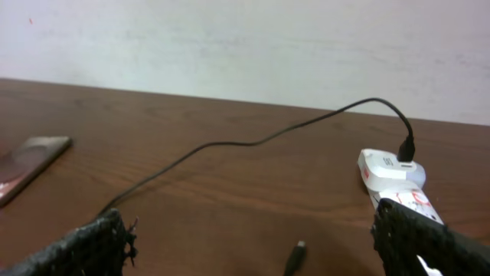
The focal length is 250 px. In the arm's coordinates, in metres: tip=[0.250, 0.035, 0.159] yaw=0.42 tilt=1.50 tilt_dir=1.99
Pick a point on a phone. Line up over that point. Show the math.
Phone: at (26, 161)
Spot straight below the gripper: below the picture
Offset right in the picture: about -0.335 m
Offset up in the picture: about 0.249 m
Picture right, in the arm's axes = (cos(yaw), sin(yaw)) = (cos(0.42), sin(0.42)) = (0.913, 0.408)
Picture up, in the arm's axes = (-sin(yaw), cos(yaw)) = (-0.408, 0.913)
Move = offset right * picture right + offset up * picture up = -0.335 * (0.913, 0.408) + 0.249 * (-0.408, 0.913) = (-0.407, 0.091) m
New position = tip + move = (0.250, 0.035) + (-0.407, 0.091) = (-0.157, 0.126) m
Distance to move = sqrt((-0.407)^2 + 0.091^2) = 0.417 m
Lined up before the move (within 0.02 m)? 0.417 >= 0.02, so no
